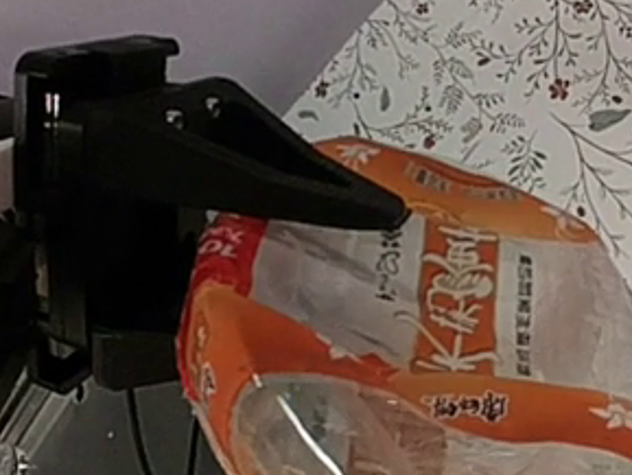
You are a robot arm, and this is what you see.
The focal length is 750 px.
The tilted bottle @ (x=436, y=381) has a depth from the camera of 138 mm.
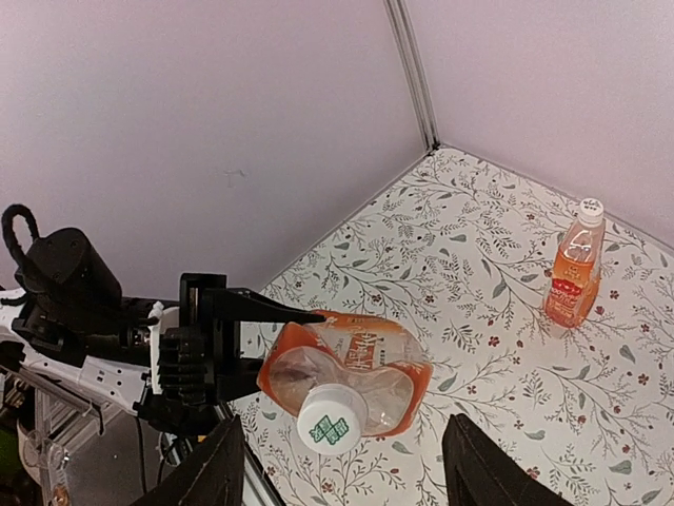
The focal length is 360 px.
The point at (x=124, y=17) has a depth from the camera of 383 mm.
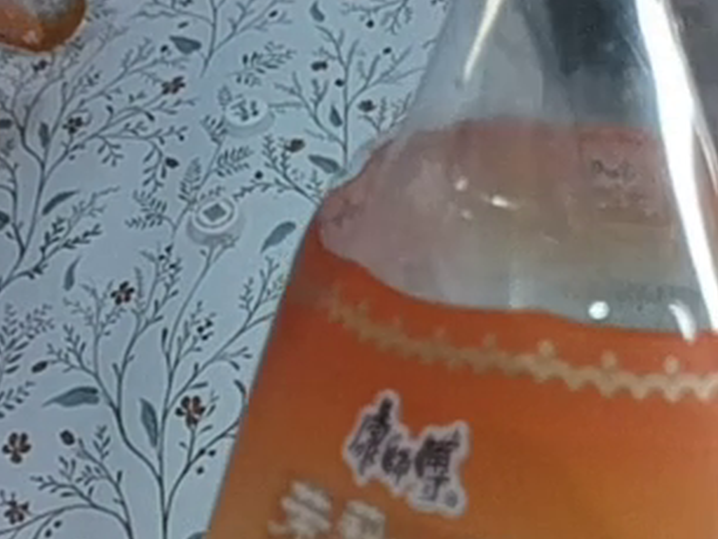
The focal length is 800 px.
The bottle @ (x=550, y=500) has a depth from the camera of 51 mm.
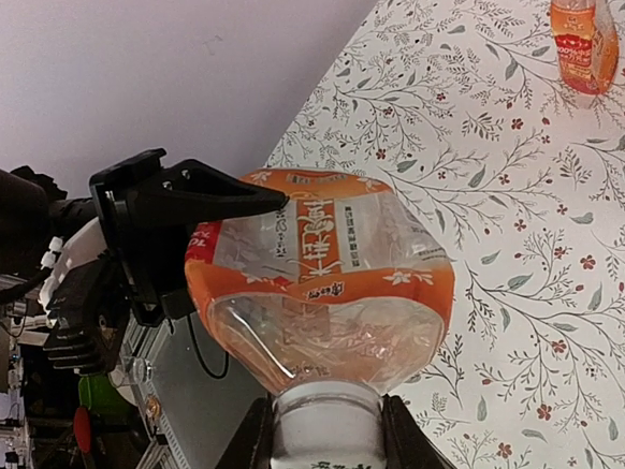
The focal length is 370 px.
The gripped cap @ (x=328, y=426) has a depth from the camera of 78 mm.
